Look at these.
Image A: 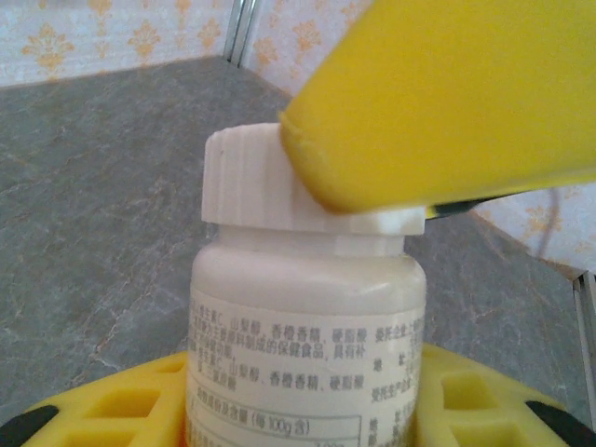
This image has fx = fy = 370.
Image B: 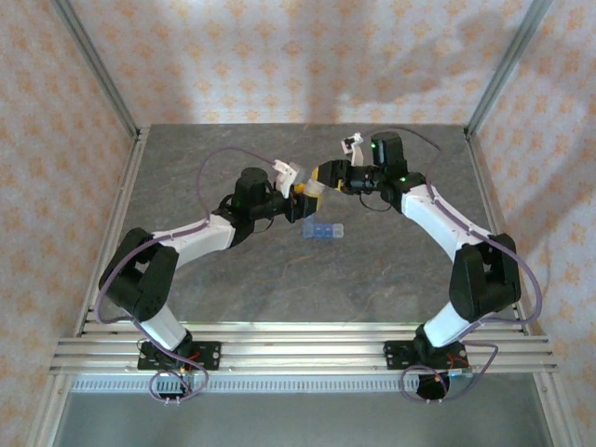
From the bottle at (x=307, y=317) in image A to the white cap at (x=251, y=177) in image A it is 2cm.
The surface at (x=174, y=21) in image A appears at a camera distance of 56cm.
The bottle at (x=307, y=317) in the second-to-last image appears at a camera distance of 5cm.
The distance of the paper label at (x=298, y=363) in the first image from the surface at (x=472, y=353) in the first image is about 38cm.
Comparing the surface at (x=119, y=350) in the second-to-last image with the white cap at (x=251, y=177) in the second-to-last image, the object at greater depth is the surface at (x=119, y=350) in the second-to-last image.
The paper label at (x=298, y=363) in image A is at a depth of 5cm.
